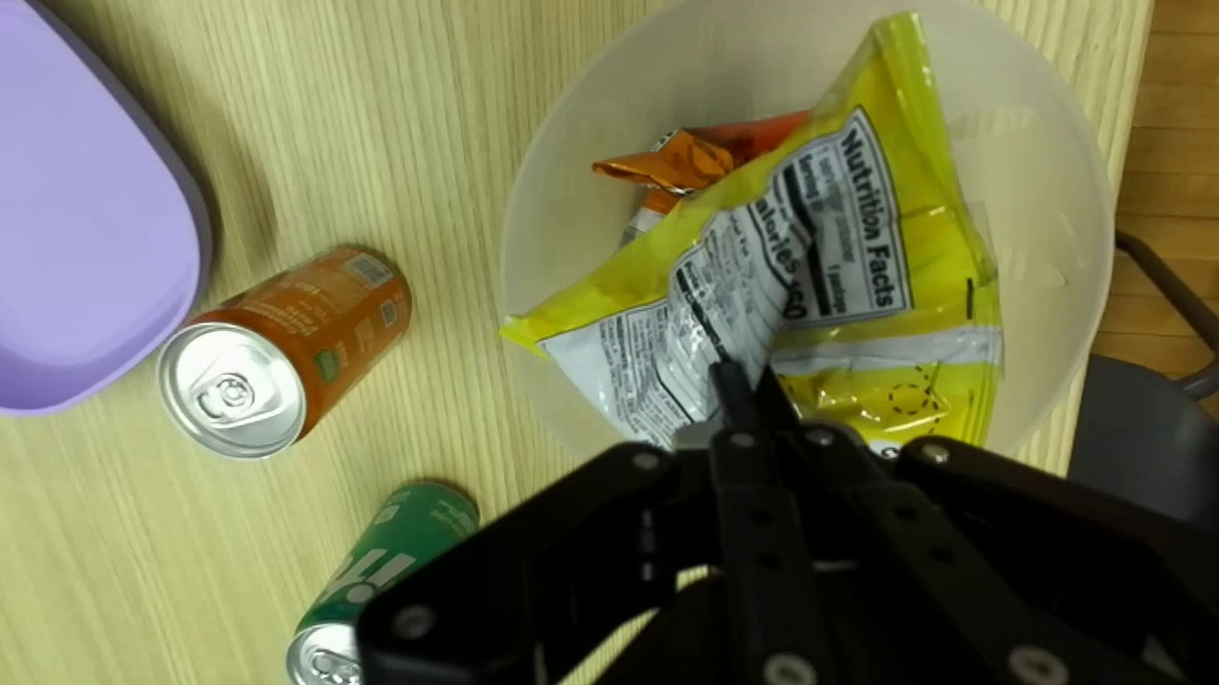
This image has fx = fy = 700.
### If you scatter-plot the objects' pixel coordinates on matplotlib's default y-up axes without inverting them, which of the orange can at (269, 358) or the green can at (425, 519) is plotted higher? Return JSON.
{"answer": "the green can"}

### Turning the image 90 degrees counterclockwise, in which half would the yellow bag at (814, 263) land, bottom or top? Return JSON.
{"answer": "top"}

